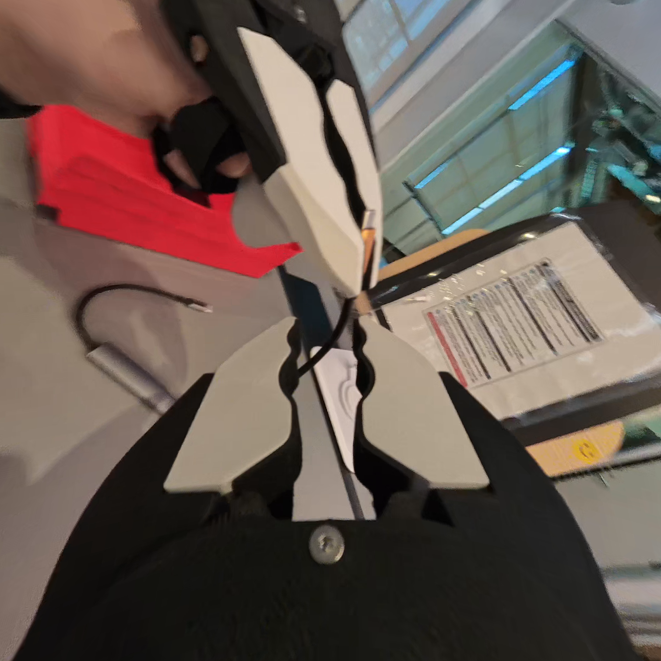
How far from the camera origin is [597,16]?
2265mm

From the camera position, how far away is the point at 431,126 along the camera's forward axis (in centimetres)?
285.0

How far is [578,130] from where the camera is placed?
152.56 inches

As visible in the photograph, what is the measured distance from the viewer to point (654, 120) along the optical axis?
256.3cm

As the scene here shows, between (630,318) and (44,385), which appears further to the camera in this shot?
(630,318)

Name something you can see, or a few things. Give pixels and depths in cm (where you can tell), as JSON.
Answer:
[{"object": "red bin", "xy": [130, 198], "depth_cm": 29.7}, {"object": "silver hub", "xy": [126, 374], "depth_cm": 28.2}, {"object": "black cable", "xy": [322, 351]}, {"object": "plug", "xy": [368, 232], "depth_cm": 12.8}]

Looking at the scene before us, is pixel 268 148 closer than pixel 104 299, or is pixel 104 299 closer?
pixel 268 148

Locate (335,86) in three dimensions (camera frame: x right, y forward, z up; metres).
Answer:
(0.002, 0.130, 0.104)

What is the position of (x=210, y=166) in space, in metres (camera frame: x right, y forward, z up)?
(-0.047, 0.118, 0.064)

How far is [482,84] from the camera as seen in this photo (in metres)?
2.839

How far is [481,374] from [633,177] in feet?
15.014

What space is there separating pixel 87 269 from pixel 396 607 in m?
0.387

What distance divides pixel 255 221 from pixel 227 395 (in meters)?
0.080

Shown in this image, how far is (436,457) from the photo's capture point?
0.223ft

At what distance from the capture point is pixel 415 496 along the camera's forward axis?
0.061m

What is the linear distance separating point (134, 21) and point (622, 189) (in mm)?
6182

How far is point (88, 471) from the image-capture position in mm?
231

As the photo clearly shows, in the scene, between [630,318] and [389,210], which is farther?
[389,210]
